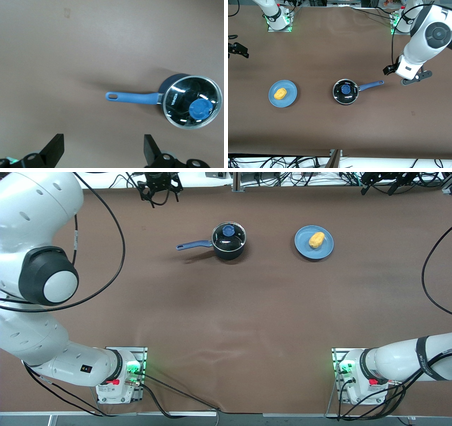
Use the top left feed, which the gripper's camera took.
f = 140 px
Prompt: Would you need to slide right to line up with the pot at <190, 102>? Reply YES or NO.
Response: YES.

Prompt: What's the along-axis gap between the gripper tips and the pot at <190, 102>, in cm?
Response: 22.9

